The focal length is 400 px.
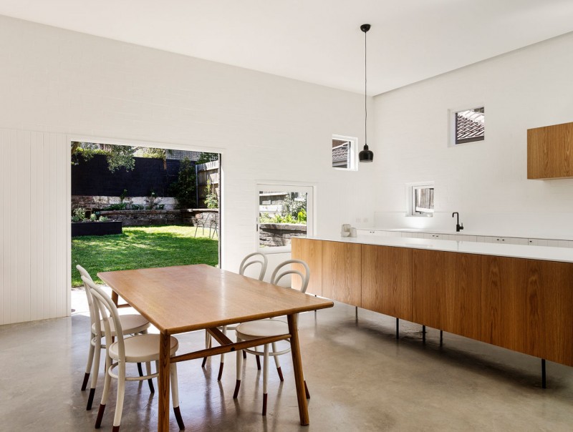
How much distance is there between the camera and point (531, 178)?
191 inches

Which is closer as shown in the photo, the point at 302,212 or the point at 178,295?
the point at 178,295

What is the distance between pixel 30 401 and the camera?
254 cm

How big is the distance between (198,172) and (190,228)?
1.37 metres

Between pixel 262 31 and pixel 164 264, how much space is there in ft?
19.5

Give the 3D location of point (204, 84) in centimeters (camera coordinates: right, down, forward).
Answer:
(-113, -181, 556)

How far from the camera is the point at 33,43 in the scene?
14.5 feet

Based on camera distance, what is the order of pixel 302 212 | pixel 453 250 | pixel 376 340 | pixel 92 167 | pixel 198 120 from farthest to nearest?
1. pixel 92 167
2. pixel 302 212
3. pixel 198 120
4. pixel 376 340
5. pixel 453 250

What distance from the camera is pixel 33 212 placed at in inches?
174

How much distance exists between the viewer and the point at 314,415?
7.77ft

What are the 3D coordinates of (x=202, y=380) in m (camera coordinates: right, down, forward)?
(-0.60, 1.17, 2.88)

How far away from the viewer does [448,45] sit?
5.09 metres

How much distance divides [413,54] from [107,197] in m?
6.56

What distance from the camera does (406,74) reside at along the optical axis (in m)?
6.16

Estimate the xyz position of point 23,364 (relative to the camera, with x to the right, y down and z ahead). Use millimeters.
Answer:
(-2057, 1165, 3164)

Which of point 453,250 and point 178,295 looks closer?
point 178,295

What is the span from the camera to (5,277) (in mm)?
4289

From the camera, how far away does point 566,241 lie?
14.3 ft

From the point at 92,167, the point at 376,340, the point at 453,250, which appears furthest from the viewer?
the point at 92,167

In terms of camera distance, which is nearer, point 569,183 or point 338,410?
point 338,410

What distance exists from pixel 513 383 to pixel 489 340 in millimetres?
305

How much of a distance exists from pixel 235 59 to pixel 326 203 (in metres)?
2.70

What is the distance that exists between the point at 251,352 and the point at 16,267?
3.27 meters
